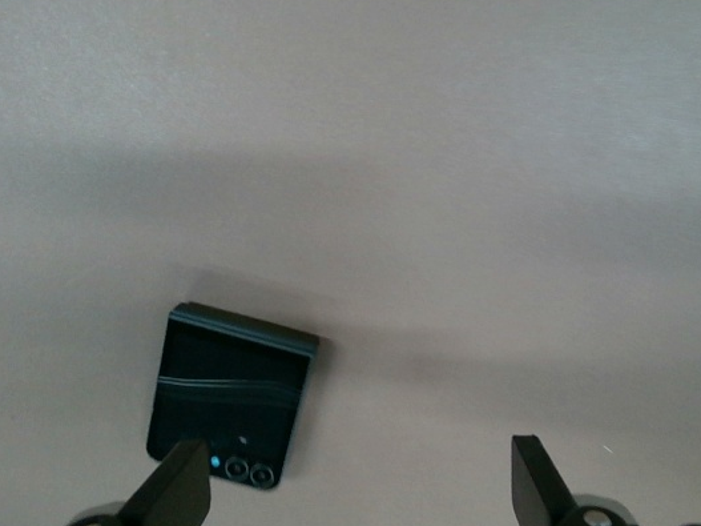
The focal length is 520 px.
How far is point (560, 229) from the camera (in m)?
0.239
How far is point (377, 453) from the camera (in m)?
0.266
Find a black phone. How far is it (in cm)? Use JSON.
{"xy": [230, 397], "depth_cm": 24.7}
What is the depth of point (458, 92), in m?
0.227
